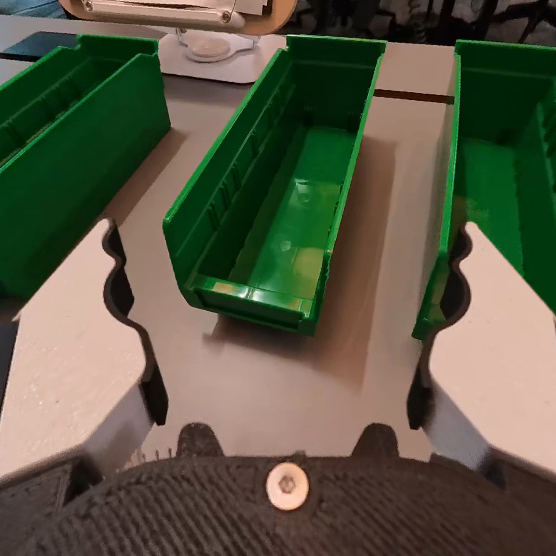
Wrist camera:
Input: Let me know whether the spot at pixel (70, 171) is farther from the camera than 700mm. Yes or no?
Output: No.
Input: What's the distance to the spot at pixel (293, 339) from the camera position? Reply in plain English.
Output: About 277mm.
Input: What depth would a depth sensor at the camera report for the spot at pixel (344, 110)? Reply in plain English.
Output: Looks like 394mm.
